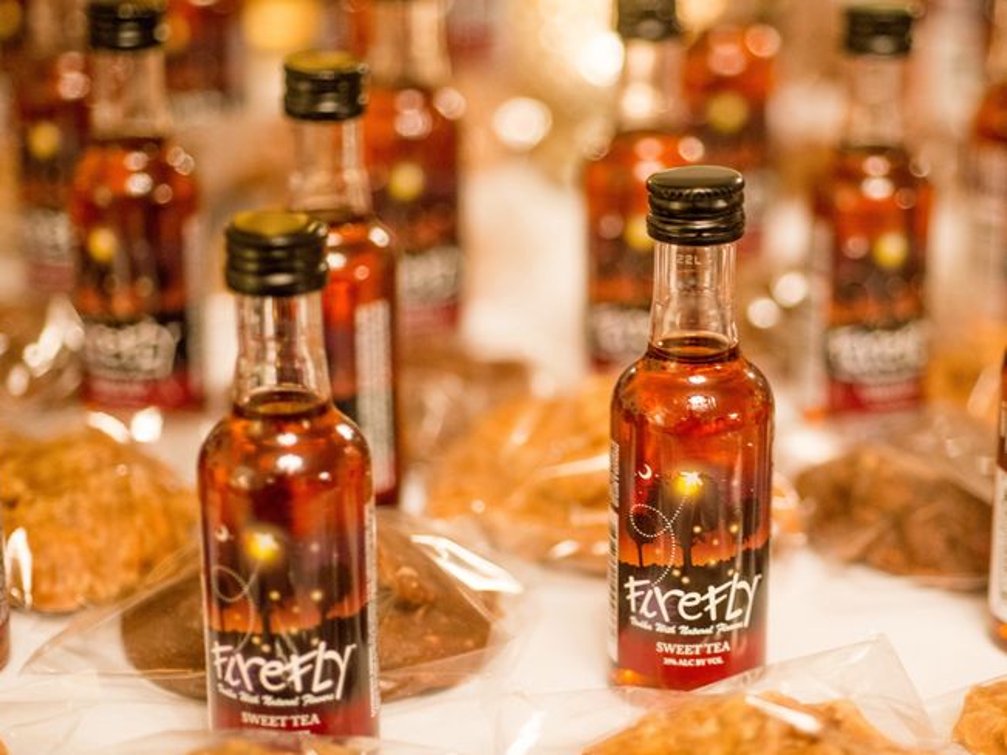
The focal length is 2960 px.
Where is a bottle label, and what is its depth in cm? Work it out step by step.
Position in the image: (139, 307)
Edge pixels: (136, 200), (141, 406)
Apparent size = sqrt((141 - 136)^2 + (406 - 200)^2) = 206 px
Actual size: about 5.4 cm
Depth = focal length * actual size / apparent size = 2960 * 5.4 / 206 = 77.6 cm
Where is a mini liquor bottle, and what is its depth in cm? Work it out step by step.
Position in the image: (689, 458)
Edge pixels: (684, 686), (703, 166)
Apparent size = sqrt((703 - 684)^2 + (686 - 166)^2) = 520 px
Actual size: about 11.0 cm
Depth = focal length * actual size / apparent size = 2960 * 11.0 / 520 = 62.6 cm
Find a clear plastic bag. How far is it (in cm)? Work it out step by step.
Position in the image: (410, 616)
Edge pixels: (34, 653), (517, 593)
Apparent size = sqrt((517 - 34)^2 + (653 - 593)^2) = 487 px
Actual size: about 11.0 cm
Depth = focal length * actual size / apparent size = 2960 * 11.0 / 487 = 66.9 cm
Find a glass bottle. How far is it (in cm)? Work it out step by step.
Position in the image: (286, 509)
Edge pixels: (273, 212), (296, 727)
Apparent size = sqrt((296 - 273)^2 + (727 - 212)^2) = 516 px
Actual size: about 10.4 cm
Depth = focal length * actual size / apparent size = 2960 * 10.4 / 516 = 59.7 cm
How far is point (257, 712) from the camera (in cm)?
60.9
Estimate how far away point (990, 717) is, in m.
0.627
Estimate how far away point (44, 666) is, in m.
0.662
